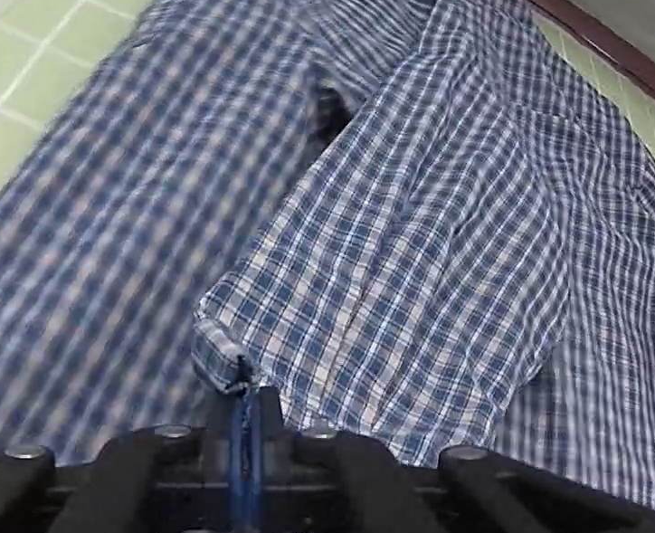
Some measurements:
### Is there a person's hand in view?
No, none visible.

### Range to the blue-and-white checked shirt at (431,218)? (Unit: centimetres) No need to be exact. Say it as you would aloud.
thirty centimetres

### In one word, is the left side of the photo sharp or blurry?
Blurry

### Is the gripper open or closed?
The gripper is closed, pinching a bit of fabric.

